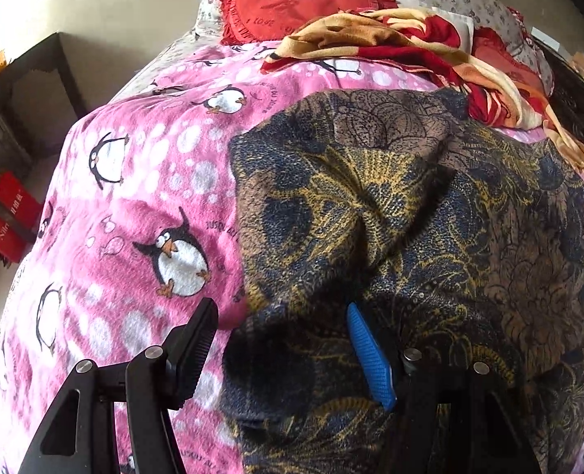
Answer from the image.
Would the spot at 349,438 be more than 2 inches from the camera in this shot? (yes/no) Yes
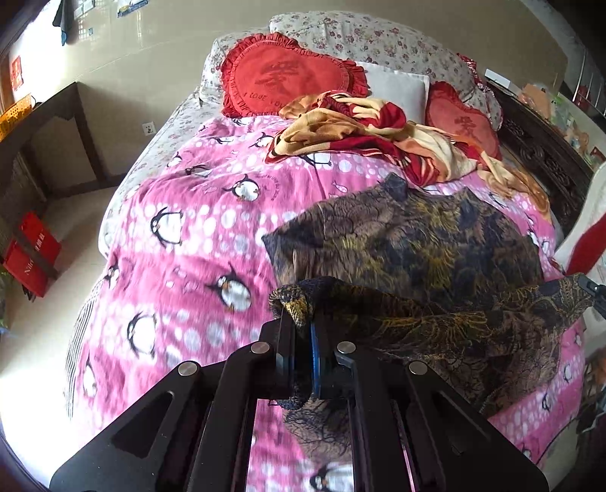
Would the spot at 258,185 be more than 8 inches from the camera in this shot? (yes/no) Yes
